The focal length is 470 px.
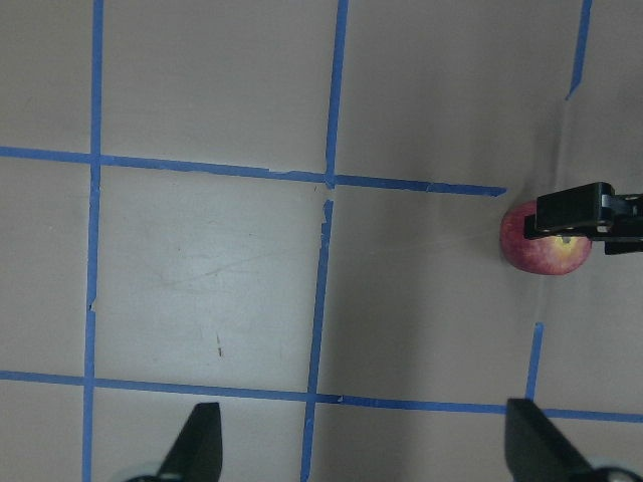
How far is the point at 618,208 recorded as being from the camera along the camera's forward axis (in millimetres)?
341

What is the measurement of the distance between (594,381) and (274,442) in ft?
1.181

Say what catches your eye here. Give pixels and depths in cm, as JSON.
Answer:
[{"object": "red apple", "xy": [548, 251], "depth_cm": 43.2}]

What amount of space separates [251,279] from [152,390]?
16.3 centimetres

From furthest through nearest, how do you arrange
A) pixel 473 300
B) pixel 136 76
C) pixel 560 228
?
pixel 473 300, pixel 136 76, pixel 560 228

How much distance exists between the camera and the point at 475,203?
48.4 cm

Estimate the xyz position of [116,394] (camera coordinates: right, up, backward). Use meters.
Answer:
(-0.230, -0.166, -0.504)

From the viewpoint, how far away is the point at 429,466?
0.528 m

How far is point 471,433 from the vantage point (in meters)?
0.523

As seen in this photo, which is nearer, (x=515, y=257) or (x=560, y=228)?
(x=560, y=228)

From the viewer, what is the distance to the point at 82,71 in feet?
1.486

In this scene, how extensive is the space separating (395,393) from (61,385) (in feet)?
1.175

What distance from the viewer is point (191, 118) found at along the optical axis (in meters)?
0.463

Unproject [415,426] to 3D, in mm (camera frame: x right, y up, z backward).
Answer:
(94, -206, -520)

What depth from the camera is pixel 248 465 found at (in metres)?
0.521

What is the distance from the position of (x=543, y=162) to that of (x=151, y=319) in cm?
43.7

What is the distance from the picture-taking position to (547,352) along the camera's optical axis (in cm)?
51.2

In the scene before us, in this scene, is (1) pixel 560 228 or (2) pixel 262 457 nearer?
(1) pixel 560 228
